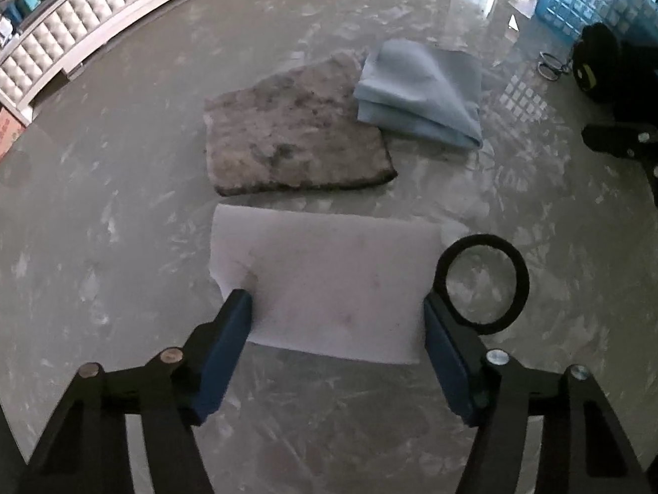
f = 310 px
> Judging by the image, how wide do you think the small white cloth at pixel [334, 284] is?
approximately 59 mm
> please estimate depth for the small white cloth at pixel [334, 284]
approximately 120 mm
